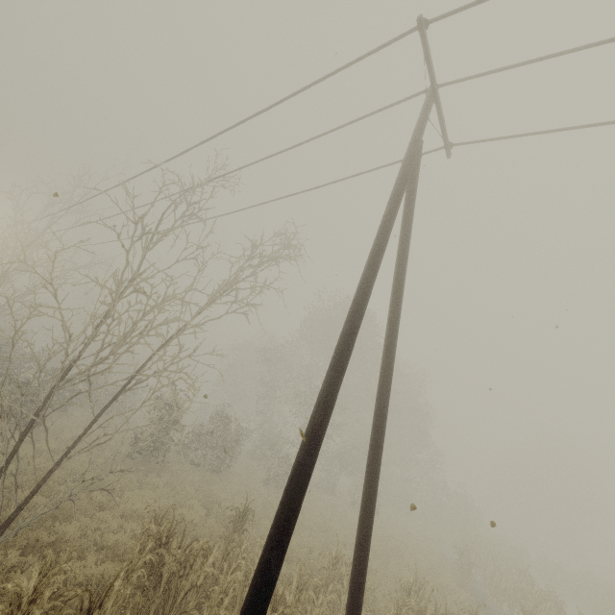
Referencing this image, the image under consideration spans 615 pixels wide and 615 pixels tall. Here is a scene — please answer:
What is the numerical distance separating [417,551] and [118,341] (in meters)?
20.1

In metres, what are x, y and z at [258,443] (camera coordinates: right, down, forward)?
(-4.50, 12.61, 28.52)

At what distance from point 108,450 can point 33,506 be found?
669 centimetres

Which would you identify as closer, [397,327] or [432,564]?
[397,327]

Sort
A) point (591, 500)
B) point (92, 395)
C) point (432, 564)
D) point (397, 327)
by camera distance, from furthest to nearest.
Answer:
point (591, 500) → point (92, 395) → point (432, 564) → point (397, 327)

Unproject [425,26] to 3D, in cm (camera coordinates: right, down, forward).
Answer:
(224, -534, 584)

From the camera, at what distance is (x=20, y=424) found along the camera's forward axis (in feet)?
23.8

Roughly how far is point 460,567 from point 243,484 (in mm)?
12989

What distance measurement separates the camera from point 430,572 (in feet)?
50.1

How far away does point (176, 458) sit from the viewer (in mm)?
19281

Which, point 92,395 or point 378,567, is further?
point 92,395

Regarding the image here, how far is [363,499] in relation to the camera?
535cm

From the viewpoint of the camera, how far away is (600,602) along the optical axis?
20594mm

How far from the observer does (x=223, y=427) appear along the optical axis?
20391 millimetres

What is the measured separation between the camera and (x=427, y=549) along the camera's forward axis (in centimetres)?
1931

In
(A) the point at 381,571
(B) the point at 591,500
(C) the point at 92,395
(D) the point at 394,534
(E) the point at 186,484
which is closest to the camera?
(A) the point at 381,571

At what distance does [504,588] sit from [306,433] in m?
19.8

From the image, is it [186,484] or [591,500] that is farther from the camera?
[591,500]

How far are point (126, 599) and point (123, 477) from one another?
7278 mm

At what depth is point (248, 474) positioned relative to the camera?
2295cm

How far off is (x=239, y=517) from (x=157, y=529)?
389cm
